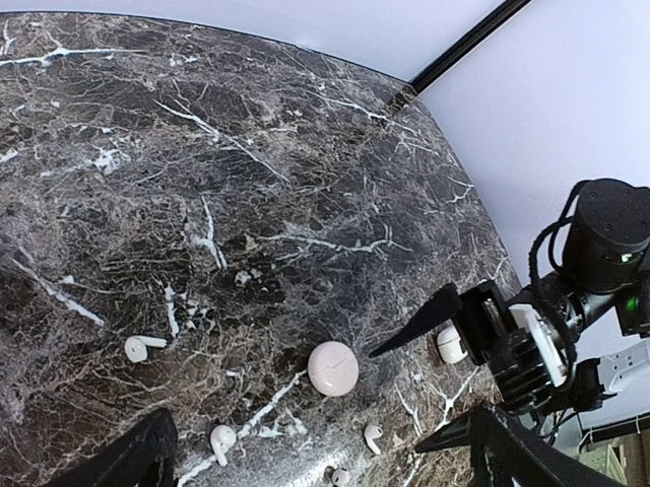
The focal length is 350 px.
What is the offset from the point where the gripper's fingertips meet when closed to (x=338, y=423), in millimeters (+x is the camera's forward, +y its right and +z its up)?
(190, 17, -105)

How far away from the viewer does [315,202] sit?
1.269 ft

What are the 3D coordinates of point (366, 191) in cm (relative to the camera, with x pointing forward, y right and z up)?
(45.2, 6.5, 7.1)

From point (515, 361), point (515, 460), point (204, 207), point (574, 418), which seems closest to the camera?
point (515, 460)

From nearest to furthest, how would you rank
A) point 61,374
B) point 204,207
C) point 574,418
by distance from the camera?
1. point 61,374
2. point 204,207
3. point 574,418

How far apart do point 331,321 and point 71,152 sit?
0.933ft

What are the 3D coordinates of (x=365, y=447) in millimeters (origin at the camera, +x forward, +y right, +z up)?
(285, 45, -189)

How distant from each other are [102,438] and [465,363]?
0.42 metres

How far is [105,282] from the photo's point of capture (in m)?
0.22

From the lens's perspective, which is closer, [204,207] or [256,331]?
[256,331]

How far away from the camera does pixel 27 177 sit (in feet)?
0.68

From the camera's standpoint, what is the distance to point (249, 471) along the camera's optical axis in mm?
221

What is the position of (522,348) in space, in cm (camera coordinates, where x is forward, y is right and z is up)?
(13.9, 9.7, -4.9)

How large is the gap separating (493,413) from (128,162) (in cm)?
31.0

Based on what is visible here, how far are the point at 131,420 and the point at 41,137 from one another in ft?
0.79

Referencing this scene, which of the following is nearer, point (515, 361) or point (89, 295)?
point (515, 361)

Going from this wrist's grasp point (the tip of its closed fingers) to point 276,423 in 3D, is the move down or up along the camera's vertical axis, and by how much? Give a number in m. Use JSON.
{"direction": "down", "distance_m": 0.088}

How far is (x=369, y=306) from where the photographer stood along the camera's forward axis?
36.6 cm

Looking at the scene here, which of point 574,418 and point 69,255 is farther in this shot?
point 574,418

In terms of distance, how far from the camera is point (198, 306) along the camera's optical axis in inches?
10.19

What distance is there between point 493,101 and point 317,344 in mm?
726

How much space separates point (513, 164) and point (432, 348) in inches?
21.23

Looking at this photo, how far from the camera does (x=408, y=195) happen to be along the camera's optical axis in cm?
51.8

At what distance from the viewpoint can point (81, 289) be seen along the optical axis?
208 millimetres

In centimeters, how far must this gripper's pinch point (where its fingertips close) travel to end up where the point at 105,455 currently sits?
6.1

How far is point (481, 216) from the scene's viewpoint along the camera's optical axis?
26.24 inches

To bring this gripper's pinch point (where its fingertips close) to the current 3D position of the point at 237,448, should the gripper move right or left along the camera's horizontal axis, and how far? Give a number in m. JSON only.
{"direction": "left", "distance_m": 0.061}
